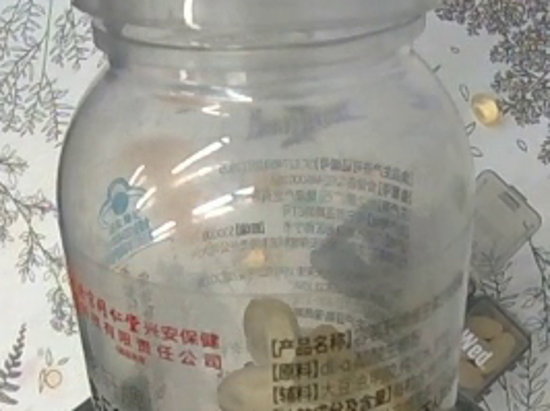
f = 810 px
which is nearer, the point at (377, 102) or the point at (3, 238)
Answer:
point at (377, 102)
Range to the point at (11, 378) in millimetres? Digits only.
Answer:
346
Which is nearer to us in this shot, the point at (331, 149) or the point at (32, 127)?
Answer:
point at (331, 149)
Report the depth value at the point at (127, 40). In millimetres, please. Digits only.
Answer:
80
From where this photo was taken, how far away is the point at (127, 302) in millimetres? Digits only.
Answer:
86
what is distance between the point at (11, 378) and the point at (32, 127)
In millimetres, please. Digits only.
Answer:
114
